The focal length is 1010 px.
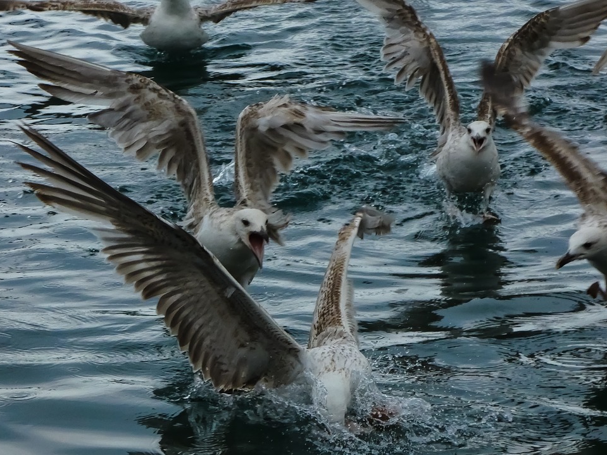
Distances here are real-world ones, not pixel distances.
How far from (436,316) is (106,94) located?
301 centimetres

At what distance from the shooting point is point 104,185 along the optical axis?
470 cm

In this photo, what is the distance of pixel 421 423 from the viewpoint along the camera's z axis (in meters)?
5.17

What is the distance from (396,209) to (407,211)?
0.33 feet

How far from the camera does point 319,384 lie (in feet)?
16.8

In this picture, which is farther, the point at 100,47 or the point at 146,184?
the point at 100,47

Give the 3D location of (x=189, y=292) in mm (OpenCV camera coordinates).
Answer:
(-581, 329, 5132)

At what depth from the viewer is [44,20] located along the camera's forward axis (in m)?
15.2

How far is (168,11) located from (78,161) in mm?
4188

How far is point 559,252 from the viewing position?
7675 millimetres

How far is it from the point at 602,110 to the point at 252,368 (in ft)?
21.7

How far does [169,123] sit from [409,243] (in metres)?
2.11

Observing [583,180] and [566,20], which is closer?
[583,180]

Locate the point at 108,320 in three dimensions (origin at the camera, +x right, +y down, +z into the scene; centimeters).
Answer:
(-125, 60, 645)

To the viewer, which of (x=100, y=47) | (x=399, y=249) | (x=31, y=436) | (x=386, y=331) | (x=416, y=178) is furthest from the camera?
(x=100, y=47)

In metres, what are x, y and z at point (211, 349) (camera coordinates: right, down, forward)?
(-0.48, 0.64, 5.31)

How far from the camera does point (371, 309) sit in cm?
671

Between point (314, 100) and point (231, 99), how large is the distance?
984 millimetres

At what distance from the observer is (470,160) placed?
865cm

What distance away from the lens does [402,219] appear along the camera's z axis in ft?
27.8

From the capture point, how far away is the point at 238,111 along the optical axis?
35.3ft

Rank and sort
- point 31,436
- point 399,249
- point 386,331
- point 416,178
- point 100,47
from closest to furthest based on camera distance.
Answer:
point 31,436
point 386,331
point 399,249
point 416,178
point 100,47

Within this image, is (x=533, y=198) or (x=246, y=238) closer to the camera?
(x=246, y=238)
